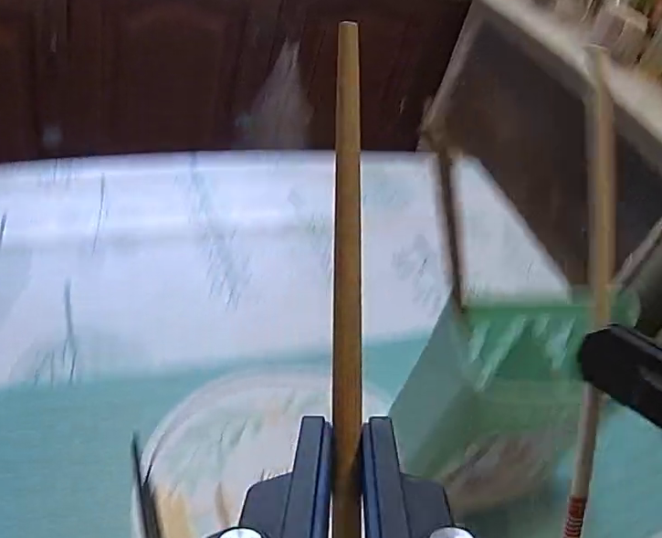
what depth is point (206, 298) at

16.0 in.

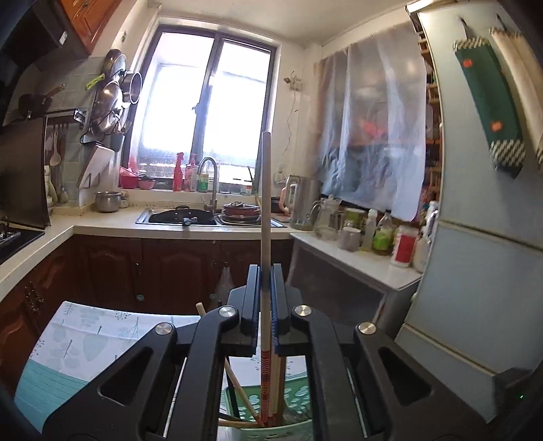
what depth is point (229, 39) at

50.0 in.

